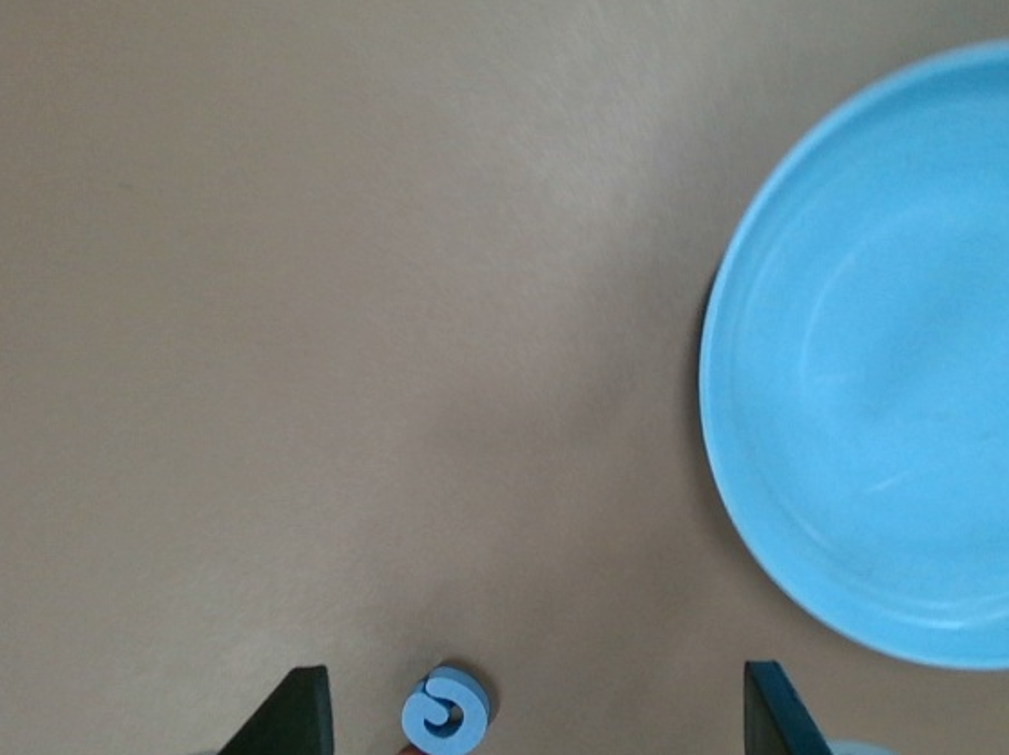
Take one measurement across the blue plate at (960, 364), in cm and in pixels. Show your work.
Physical span ≈ 19.2 cm
Edge pixels: (928, 60), (928, 663)
Span in the image = 663 - 60 = 603 px
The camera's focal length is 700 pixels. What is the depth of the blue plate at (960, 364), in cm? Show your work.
Distance from the camera = focal length · physical span / span in the image = 700 · 19.2 / 603 = 22.3 cm
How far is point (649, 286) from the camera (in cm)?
24.5
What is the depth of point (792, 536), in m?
0.24
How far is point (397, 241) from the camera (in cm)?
24.5
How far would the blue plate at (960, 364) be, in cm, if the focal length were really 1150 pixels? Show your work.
Distance from the camera = focal length · physical span / span in the image = 1150 · 19.2 / 603 = 36.6 cm
